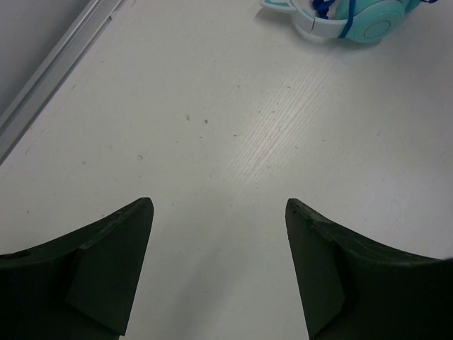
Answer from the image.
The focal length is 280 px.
<question>How far away is the metal rail at (x=49, y=71) from the hand's fingertips? Give it in centimetres.</question>
<answer>Estimated at 41.9 cm.</answer>
